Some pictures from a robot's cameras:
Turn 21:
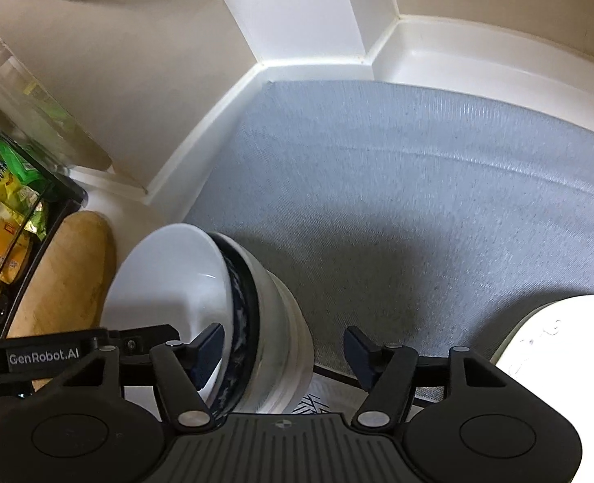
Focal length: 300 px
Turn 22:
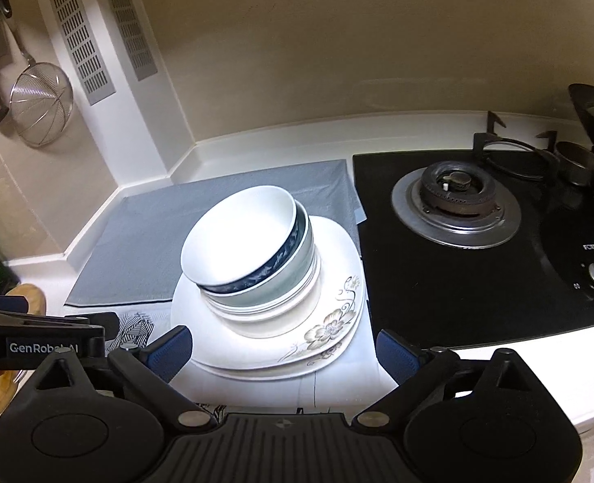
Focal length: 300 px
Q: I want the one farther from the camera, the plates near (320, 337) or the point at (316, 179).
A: point at (316, 179)
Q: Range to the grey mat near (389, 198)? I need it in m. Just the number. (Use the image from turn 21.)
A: 0.239
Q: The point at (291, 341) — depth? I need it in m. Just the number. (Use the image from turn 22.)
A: 0.270
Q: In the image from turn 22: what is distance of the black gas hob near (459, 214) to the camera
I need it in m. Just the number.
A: 0.368
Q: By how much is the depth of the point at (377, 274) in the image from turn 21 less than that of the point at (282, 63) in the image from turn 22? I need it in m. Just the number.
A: 0.326
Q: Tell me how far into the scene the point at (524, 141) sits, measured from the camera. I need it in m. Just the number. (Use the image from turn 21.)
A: 0.215
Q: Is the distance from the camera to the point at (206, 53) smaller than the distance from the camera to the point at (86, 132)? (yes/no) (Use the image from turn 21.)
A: no
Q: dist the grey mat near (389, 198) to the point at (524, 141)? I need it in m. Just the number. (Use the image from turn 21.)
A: 0.153
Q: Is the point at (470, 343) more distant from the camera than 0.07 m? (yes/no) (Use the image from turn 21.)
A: yes
